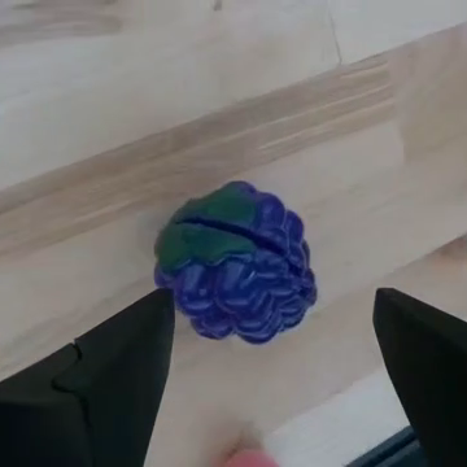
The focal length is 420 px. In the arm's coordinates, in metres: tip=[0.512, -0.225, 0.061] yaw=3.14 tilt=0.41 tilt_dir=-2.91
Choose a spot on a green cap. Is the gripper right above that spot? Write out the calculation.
Green cap: pixel (200, 243)
Going straight down, the gripper lands at: (257, 292)
Offset right in the picture: about -0.013 m
Offset up in the picture: about 0.013 m
Picture right, in the arm's axes = (cos(yaw), sin(yaw)) = (cos(3.14), sin(3.14)) = (-1.000, 0.002)
Picture up, in the arm's axes = (-sin(yaw), cos(yaw)) = (-0.002, -1.000)
Move = offset right * picture right + offset up * picture up = -0.013 * (-1.000, 0.002) + 0.013 * (-0.002, -1.000) = (0.013, -0.013) m
Goal = tip + move = (0.512, -0.225) + (0.013, -0.013) = (0.525, -0.238) m
Length of the move = sqrt(0.013^2 + (-0.013)^2) = 0.018 m
Lined up (within 0.02 m)? 0.018 < 0.02, so yes
